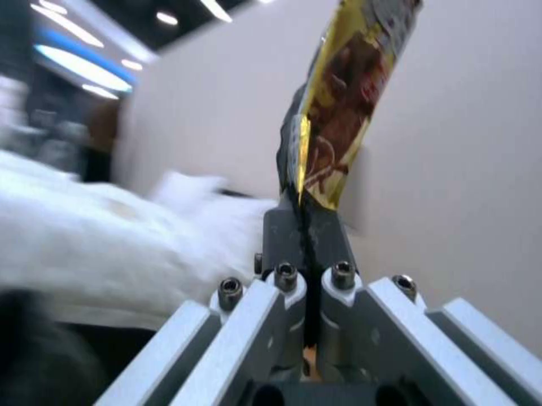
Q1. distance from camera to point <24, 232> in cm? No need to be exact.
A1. 66 cm

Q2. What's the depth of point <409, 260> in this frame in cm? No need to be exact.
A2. 111 cm

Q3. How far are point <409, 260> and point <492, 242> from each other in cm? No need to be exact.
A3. 27 cm

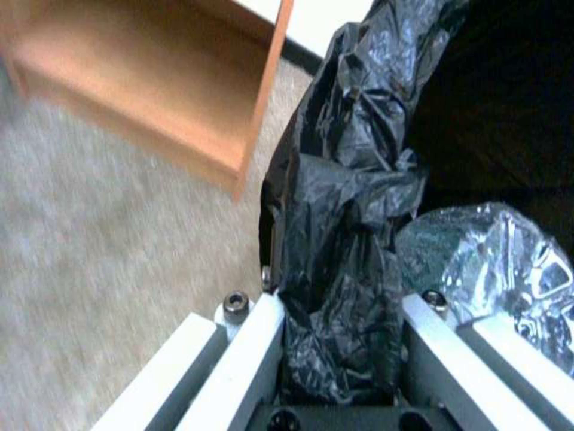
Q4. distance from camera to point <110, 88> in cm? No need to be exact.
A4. 49 cm

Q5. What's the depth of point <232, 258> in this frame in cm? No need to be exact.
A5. 51 cm

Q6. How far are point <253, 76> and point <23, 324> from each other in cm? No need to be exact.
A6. 49 cm

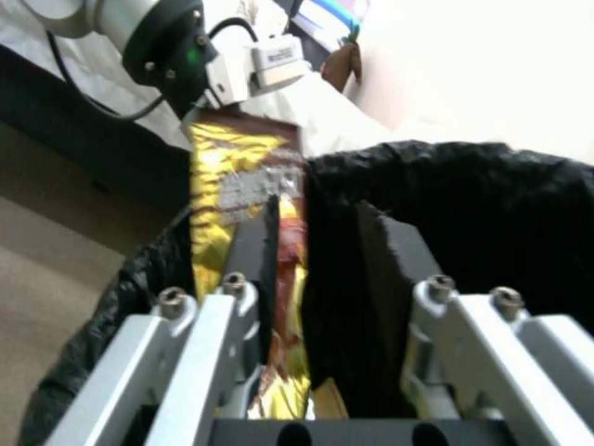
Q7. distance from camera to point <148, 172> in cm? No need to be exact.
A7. 62 cm

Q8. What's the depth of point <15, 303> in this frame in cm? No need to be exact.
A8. 58 cm

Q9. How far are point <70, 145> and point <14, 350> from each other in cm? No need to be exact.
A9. 29 cm

